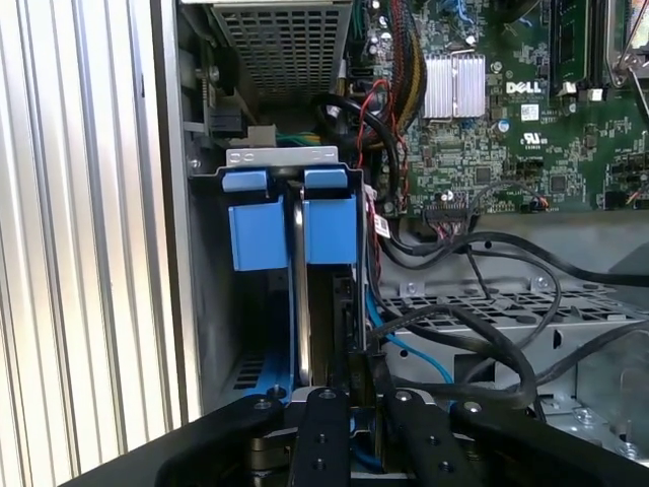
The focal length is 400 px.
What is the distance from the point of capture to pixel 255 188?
0.16m

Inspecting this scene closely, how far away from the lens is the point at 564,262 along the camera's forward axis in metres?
0.31

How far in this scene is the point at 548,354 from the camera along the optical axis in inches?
9.09

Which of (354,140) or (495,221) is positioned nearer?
(354,140)

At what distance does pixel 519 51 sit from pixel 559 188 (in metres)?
0.11

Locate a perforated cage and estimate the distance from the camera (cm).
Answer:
(568, 305), 26.8 cm

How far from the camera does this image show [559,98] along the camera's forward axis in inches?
11.70

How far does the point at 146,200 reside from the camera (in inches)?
12.25

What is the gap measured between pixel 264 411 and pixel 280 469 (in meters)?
0.01

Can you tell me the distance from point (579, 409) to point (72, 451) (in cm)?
36.7

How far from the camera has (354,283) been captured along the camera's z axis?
0.17 metres

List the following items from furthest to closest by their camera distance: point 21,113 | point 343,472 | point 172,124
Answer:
point 21,113
point 172,124
point 343,472

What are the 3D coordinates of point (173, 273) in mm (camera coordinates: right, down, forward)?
(-57, 9, 151)

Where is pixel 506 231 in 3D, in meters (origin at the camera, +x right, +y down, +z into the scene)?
(0.144, -0.014, 0.316)

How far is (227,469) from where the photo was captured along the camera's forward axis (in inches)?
3.52

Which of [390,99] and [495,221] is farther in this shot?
[495,221]

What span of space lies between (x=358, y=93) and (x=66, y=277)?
10.33 inches

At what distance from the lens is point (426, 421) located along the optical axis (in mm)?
89
